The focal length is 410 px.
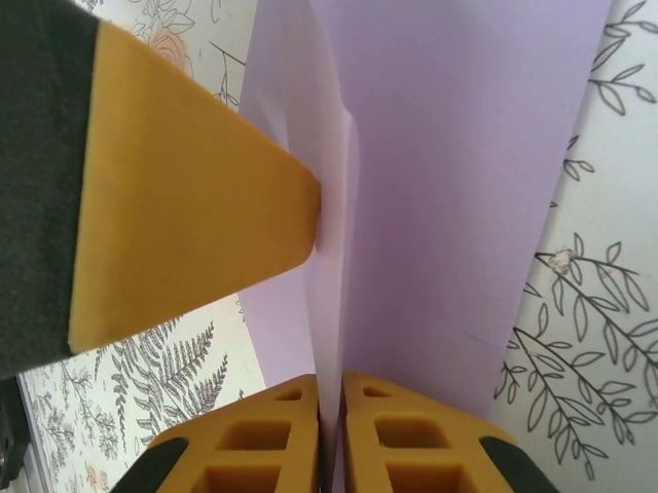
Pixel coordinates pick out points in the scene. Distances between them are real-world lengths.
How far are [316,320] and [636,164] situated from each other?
0.246ft

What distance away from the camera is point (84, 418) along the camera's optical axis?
0.220 metres

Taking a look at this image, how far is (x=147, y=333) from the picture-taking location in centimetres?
17.2

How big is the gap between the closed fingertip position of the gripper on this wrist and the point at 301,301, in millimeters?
27

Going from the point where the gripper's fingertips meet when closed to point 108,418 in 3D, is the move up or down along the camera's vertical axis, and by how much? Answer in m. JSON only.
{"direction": "down", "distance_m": 0.052}

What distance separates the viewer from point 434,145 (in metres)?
0.086

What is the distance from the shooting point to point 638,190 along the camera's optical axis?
6.4 cm

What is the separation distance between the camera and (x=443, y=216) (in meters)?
0.085

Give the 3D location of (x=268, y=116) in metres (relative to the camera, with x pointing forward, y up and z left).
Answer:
(0.121, 0.039, 0.018)

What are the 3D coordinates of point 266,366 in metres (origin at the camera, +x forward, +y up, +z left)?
(0.122, -0.036, 0.019)

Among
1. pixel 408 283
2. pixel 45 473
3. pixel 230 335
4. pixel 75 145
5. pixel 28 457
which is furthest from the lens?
pixel 28 457

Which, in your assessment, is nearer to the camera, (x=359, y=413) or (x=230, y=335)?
(x=359, y=413)

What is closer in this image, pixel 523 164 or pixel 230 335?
pixel 523 164

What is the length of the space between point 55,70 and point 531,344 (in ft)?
0.267

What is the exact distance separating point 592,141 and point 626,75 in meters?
0.011

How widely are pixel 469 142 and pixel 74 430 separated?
0.262 metres

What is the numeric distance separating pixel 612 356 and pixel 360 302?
0.051 metres

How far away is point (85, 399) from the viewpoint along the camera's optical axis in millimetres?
219

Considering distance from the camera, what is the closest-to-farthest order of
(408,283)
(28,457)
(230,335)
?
(408,283)
(230,335)
(28,457)

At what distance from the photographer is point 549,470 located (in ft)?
0.235

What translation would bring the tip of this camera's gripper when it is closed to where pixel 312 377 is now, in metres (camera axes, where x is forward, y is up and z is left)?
(-0.006, 0.006, 0.004)

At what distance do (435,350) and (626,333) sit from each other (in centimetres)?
3.4

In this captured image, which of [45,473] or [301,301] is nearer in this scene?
[301,301]

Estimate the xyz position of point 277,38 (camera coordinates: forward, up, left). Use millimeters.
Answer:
(118, 61, 16)

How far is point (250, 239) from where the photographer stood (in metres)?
0.059

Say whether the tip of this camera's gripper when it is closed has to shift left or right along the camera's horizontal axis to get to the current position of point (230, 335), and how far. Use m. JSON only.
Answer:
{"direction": "left", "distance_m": 0.033}

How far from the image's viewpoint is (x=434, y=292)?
86mm
